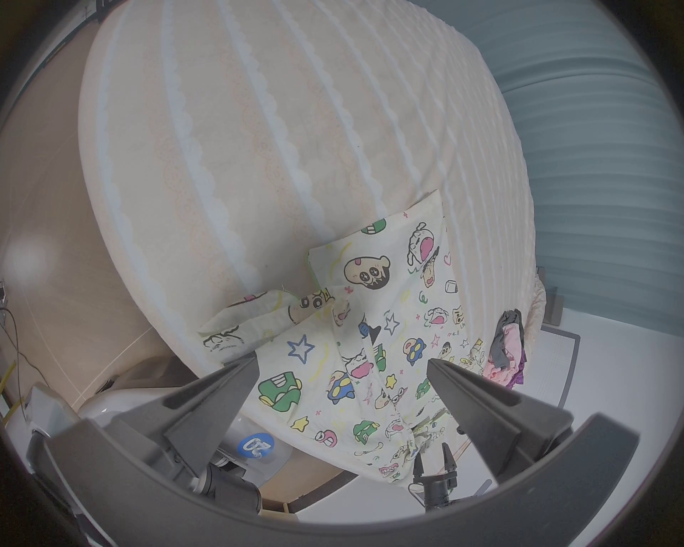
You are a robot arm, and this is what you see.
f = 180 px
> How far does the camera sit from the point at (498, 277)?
The point at (498, 277) sits about 42.3 centimetres away.
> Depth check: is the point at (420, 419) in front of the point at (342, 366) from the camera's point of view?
No
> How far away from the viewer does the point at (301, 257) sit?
About 16.1 centimetres from the camera.
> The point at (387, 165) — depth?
Maybe 19.6 centimetres.
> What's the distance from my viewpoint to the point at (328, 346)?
16.5 centimetres, roughly.
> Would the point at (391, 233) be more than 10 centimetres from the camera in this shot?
Yes
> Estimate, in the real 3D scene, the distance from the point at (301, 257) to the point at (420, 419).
Roughly 41.4 centimetres.
